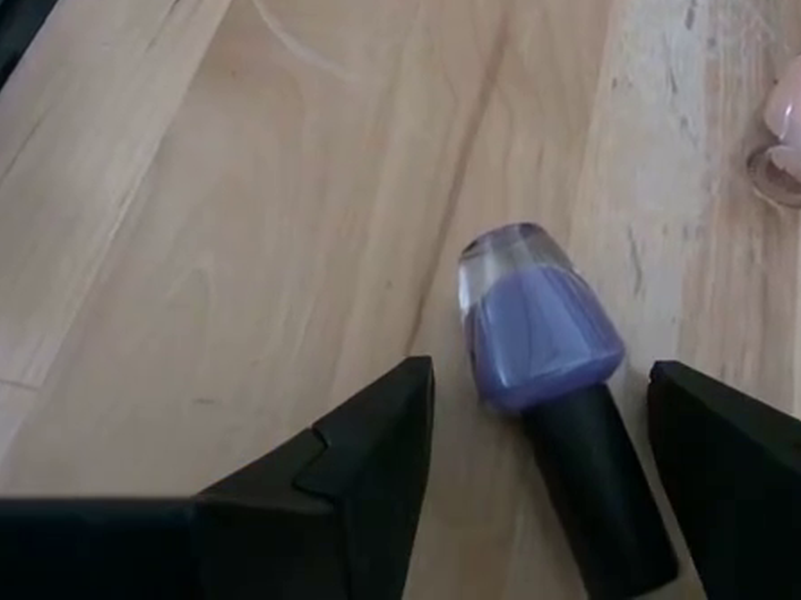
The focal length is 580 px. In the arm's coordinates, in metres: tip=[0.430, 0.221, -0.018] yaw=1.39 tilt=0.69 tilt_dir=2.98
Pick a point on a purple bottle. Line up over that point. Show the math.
Purple bottle: at (586, 455)
Where the gripper would land: (535, 378)
Offset right in the picture ≈ 0.007 m
Offset up in the picture ≈ -0.014 m
Picture right, in the arm's axes = (cos(yaw), sin(yaw)) = (cos(1.39), sin(1.39)) = (0.180, 0.984)
Picture up, in the arm's axes = (-sin(yaw), cos(yaw)) = (-0.984, 0.180)
Move = offset right × picture right + offset up × picture up = 0.007 × (0.180, 0.984) + (-0.014) × (-0.984, 0.180) = (0.015, 0.004) m
Goal = tip + move = (0.430, 0.221) + (0.015, 0.004) = (0.445, 0.225) m
Length of the move = √(0.015² + 0.004²) = 0.016 m
Lined up before moving (within 0.02 m)? 0.016 < 0.02, so yes
